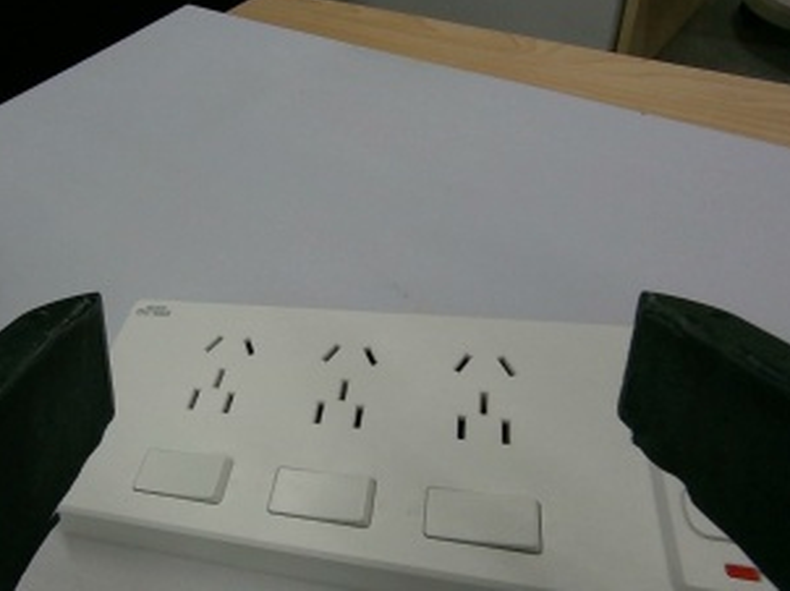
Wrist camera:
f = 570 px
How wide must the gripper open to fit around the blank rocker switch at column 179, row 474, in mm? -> about 13 mm
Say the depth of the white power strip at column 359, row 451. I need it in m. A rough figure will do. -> about 0.17 m
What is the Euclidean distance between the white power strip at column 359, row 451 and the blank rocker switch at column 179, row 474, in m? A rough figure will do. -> about 0.06 m
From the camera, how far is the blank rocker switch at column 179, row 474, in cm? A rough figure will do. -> about 17 cm
